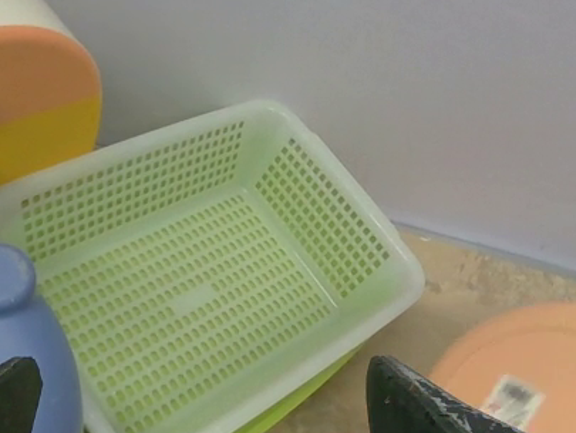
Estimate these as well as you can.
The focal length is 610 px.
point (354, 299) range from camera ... 25.7 in
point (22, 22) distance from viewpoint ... 15.8 in
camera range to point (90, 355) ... 20.7 in
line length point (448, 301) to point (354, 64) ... 11.9 in
